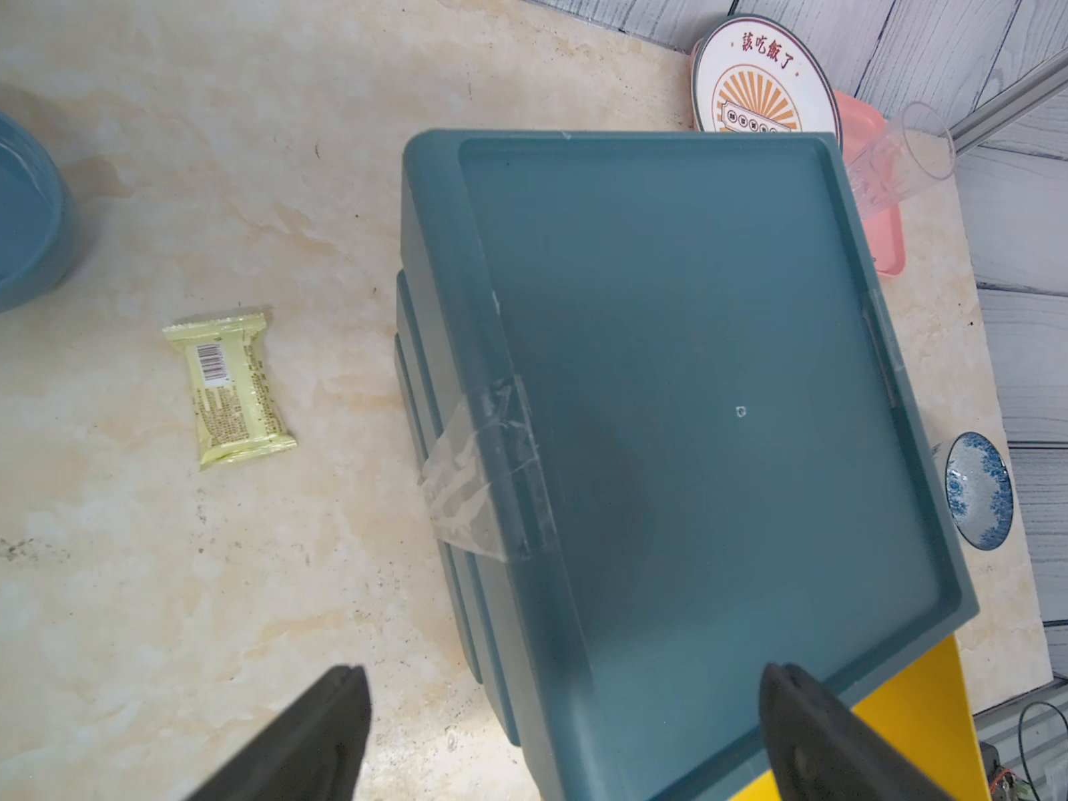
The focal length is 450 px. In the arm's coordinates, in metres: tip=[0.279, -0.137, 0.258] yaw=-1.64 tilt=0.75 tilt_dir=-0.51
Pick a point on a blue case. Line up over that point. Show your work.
Blue case: at (640, 285)
Spot straight below the gripper: (506, 638)
Error right in the picture ≈ 0.042 m
Error up in the picture ≈ 0.103 m
Picture right, in the arm's axes = (cos(yaw), sin(yaw)) = (cos(-1.64), sin(-1.64)) = (-0.069, -0.998)
Picture up, in the arm's axes = (-sin(yaw), cos(yaw)) = (0.998, -0.069)
Move = error right * picture right + error up * picture up = 0.042 * (-0.069, -0.998) + 0.103 * (0.998, -0.069) = (0.100, -0.049) m
New position = tip + move = (0.279, -0.137) + (0.100, -0.049) = (0.379, -0.186) m
Distance to move = sqrt(0.100^2 + (-0.049)^2) = 0.111 m
Lined up to begin with (within 0.02 m)? 0.111 >= 0.02, so no
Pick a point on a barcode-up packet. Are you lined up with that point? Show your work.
Barcode-up packet: at (239, 424)
Spot straight below the gripper: (506, 638)
Error right in the picture ≈ -0.118 m
Error up in the picture ≈ 0.086 m
Picture right, in the arm's axes = (cos(yaw), sin(yaw)) = (cos(-1.64), sin(-1.64)) = (-0.069, -0.998)
Picture up, in the arm's axes = (-sin(yaw), cos(yaw)) = (0.998, -0.069)
Move = error right * picture right + error up * picture up = -0.118 * (-0.069, -0.998) + 0.086 * (0.998, -0.069) = (0.094, 0.112) m
New position = tip + move = (0.279, -0.137) + (0.094, 0.112) = (0.373, -0.025) m
Distance to move = sqrt(0.094^2 + 0.112^2) = 0.146 m
Lined up (within 0.02 m)? 0.146 >= 0.02, so no
